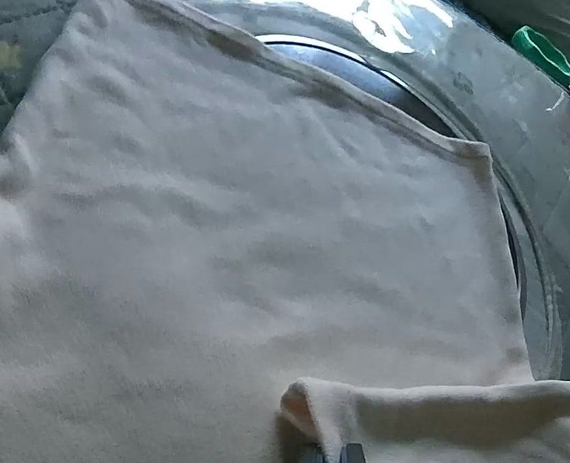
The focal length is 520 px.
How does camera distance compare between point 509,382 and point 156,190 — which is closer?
point 156,190

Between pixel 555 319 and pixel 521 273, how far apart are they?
39mm

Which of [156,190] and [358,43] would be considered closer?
[156,190]

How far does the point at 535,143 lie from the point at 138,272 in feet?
1.32

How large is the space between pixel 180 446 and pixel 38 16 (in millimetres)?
220

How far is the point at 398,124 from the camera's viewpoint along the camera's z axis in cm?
32.0

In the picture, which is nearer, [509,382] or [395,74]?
[509,382]

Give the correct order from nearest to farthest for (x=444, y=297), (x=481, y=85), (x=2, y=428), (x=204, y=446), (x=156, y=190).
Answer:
1. (x=2, y=428)
2. (x=204, y=446)
3. (x=156, y=190)
4. (x=444, y=297)
5. (x=481, y=85)

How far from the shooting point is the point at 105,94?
0.703 feet

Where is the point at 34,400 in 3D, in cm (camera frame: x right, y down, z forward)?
(-7.5, 4.6, 13.3)

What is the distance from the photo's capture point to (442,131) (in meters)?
0.36

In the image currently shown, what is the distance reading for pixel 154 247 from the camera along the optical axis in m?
0.19

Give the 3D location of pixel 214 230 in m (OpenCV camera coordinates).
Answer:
(-0.029, -0.001, 0.207)

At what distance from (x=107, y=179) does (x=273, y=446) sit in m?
0.12

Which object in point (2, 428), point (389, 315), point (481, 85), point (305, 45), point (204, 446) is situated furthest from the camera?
point (481, 85)

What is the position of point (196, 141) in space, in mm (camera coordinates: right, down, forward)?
(-40, -41, 229)

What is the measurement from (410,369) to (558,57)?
180.4 centimetres

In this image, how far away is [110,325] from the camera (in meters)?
0.16

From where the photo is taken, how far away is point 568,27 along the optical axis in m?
1.68

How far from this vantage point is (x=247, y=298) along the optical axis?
19.7 cm

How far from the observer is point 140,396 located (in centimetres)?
15.3

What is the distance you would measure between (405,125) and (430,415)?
0.20 meters

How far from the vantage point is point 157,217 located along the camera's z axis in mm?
196
